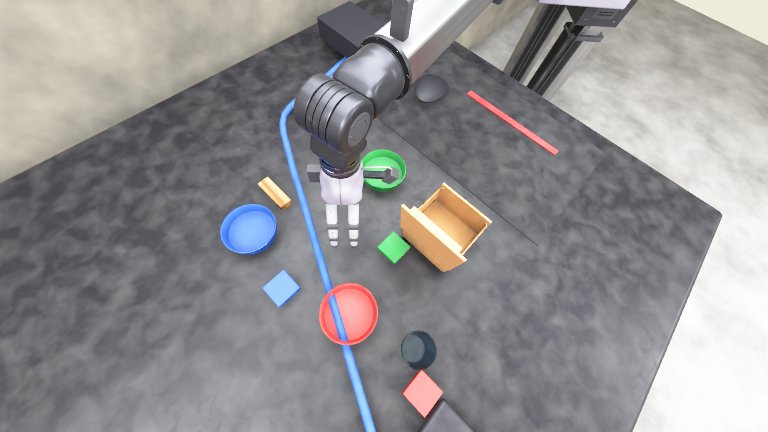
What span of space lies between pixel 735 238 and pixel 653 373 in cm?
179.7

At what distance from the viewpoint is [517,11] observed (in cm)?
224.0

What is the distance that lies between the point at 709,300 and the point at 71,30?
257.2 centimetres

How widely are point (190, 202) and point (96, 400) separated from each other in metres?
0.37

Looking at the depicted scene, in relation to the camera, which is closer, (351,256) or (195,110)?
(351,256)

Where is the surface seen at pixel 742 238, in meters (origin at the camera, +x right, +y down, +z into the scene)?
(2.046, 0.128, 1.554)

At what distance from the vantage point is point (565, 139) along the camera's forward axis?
0.76 meters

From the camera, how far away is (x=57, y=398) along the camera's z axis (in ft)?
1.48

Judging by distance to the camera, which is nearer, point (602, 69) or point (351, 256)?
point (351, 256)

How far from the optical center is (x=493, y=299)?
1.870ft

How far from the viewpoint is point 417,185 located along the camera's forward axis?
670 millimetres

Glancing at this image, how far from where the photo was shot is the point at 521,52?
1290 millimetres

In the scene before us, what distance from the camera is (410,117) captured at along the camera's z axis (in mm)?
753

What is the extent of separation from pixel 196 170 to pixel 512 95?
88.4 cm

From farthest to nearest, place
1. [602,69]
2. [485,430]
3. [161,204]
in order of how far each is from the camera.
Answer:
[602,69] → [161,204] → [485,430]

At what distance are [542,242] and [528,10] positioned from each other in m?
2.65

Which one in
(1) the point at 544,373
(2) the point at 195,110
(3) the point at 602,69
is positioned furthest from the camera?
(3) the point at 602,69

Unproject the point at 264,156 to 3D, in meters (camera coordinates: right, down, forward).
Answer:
(-0.295, -0.147, 0.671)

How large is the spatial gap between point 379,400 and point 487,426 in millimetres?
195

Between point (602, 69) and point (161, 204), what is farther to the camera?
point (602, 69)

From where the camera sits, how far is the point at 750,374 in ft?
4.12

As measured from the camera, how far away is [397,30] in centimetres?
33.1

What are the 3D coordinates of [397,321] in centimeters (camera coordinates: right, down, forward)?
(2.7, 20.8, 53.8)
